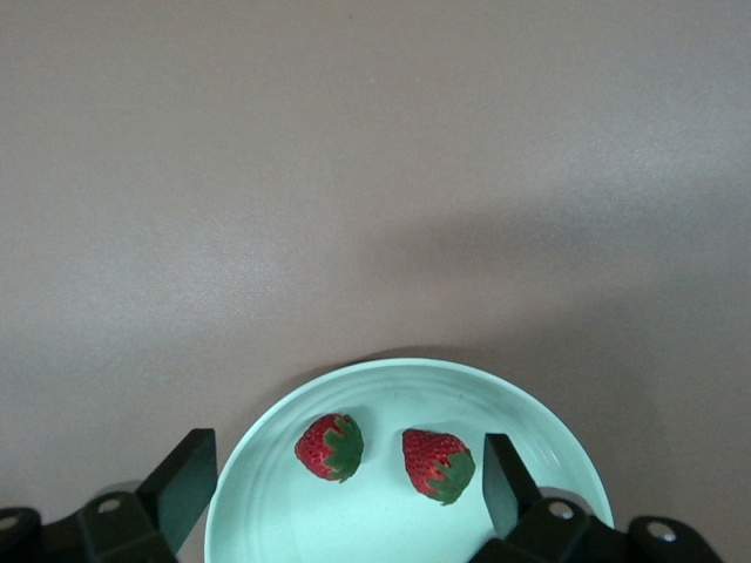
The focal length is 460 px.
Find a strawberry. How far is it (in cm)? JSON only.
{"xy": [439, 463], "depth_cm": 21.2}
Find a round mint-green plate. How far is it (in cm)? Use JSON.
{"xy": [275, 513], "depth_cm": 23.8}
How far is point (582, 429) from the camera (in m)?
0.239
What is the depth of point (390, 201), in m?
0.235
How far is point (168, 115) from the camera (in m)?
0.234
